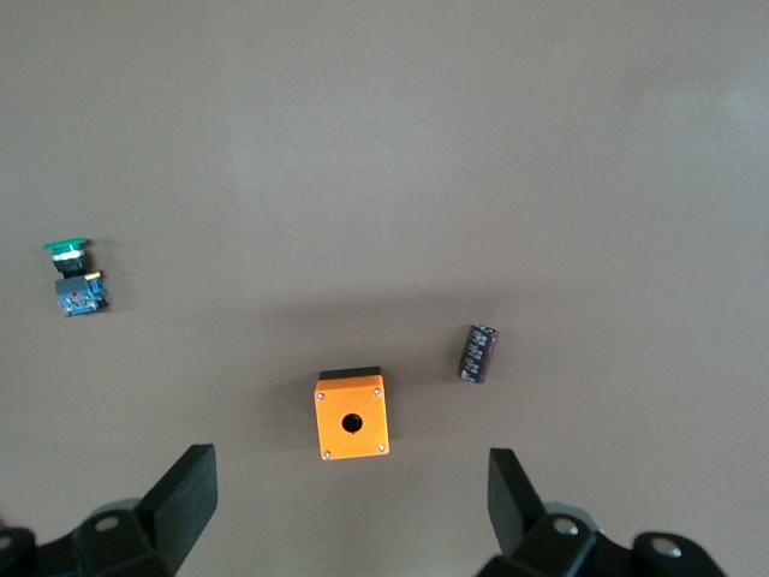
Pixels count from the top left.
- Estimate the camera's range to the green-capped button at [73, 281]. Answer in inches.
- Approx. 18.8 in.
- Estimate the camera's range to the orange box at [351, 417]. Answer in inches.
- Approx. 19.6 in.
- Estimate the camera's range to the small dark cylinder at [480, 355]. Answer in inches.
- Approx. 20.5 in.
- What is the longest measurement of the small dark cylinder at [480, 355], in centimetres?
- Approx. 6.6 cm.
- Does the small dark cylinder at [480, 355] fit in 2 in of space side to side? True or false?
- True.
